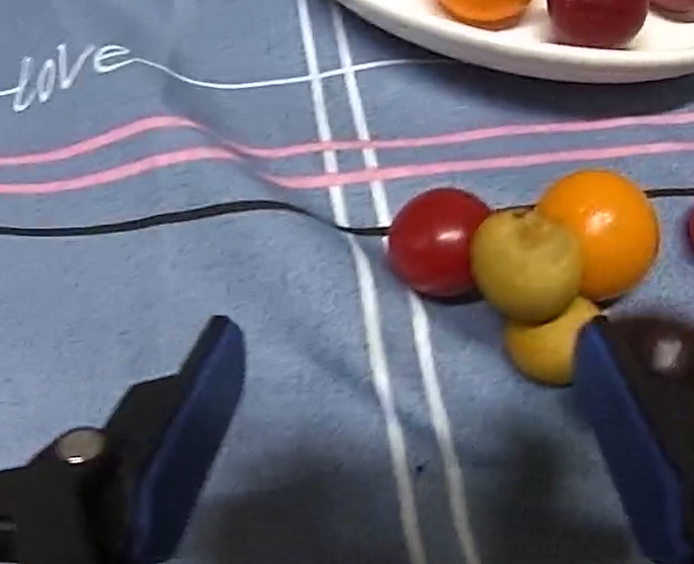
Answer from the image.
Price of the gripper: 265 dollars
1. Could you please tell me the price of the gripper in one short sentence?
The gripper's price is 265 dollars.
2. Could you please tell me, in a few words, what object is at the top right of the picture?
A white plate
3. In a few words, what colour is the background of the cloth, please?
Greyish blue
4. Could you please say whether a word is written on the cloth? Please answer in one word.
Yes
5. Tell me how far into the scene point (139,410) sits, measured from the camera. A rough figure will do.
approximately 90 mm
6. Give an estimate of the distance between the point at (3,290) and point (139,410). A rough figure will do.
approximately 128 mm
